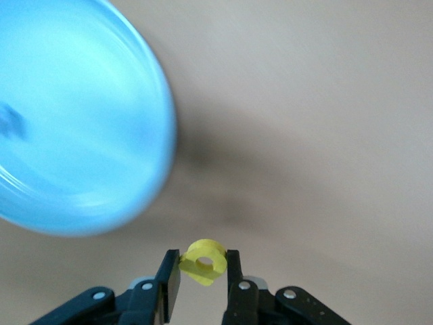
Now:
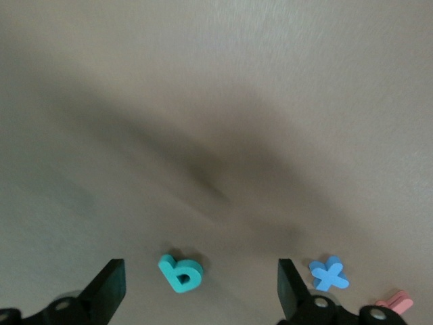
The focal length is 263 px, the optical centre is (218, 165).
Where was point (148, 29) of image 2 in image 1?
[300, 250]
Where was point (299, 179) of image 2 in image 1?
[398, 302]
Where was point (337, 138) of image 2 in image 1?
[417, 277]
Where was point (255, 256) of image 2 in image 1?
out of view
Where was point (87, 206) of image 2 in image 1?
out of view
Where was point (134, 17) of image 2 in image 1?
[291, 246]
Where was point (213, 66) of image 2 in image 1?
[338, 258]
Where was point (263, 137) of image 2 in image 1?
[372, 286]
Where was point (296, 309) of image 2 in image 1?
on the gripper
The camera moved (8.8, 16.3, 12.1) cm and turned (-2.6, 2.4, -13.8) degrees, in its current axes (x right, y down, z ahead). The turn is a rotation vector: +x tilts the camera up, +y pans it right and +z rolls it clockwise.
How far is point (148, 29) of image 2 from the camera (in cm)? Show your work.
Same point in image 1: (300, 250)
Lens distortion: small
With the camera's turn undone = (300, 250) rotated by (2.6, -2.4, 13.8) degrees = (267, 252)
Shift in y = 252 - 29 = 223 px
Pixels from centre = 252 - 165 = 87 px
Depth = (focal length · move down - pixels from centre · move ahead) / shift = (263 · 16.3 - 87 · 12.1) / 223 = (4286.9 - 1052.7) / 223 = 3234.2 / 223 = 14.5 cm
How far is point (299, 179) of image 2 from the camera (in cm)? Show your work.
Same point in image 1: (398, 302)
Lens distortion: small
With the camera's turn undone = (398, 302) rotated by (2.6, -2.4, 13.8) degrees = (344, 320)
Shift in y = 320 - 179 = 141 px
Pixels from centre = 320 - 165 = 155 px
Depth = (focal length · move down - pixels from centre · move ahead) / shift = (263 · 16.3 - 155 · 12.1) / 141 = (4286.9 - 1875.5) / 141 = 2411.4 / 141 = 17.1 cm
